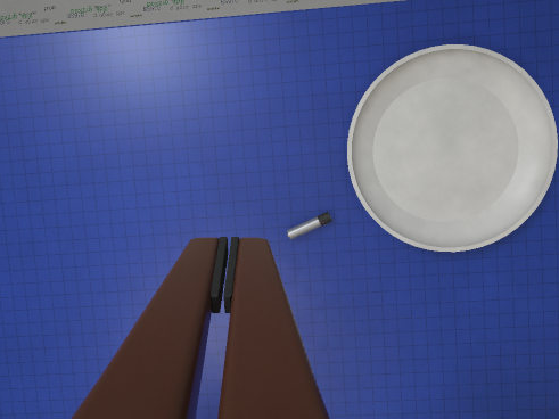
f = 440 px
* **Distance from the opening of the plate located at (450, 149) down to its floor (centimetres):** 1.7
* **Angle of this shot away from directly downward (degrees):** 6
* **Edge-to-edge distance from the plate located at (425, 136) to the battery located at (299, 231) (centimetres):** 3.2
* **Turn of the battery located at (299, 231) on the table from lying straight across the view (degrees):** 25
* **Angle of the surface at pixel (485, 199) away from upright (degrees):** 90
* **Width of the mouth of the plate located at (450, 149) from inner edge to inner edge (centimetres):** 17.9
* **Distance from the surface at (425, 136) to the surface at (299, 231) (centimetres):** 14.9
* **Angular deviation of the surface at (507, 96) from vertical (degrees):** 65
